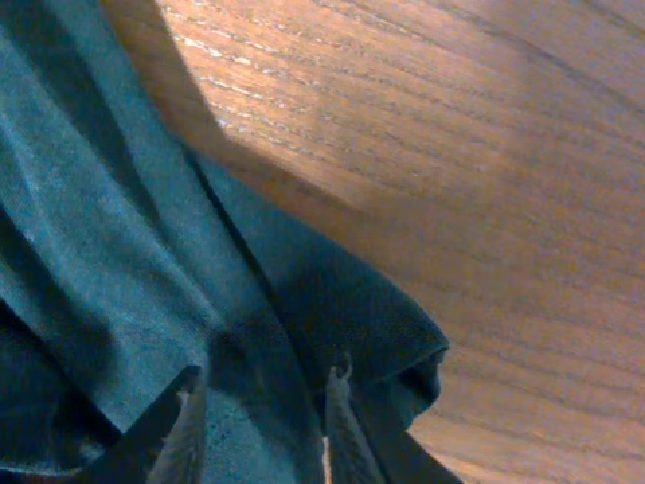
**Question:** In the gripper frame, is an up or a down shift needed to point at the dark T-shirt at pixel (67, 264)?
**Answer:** Up

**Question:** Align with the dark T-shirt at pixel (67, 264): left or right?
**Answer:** Left

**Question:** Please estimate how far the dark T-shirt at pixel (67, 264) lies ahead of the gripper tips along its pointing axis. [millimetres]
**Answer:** 14 millimetres

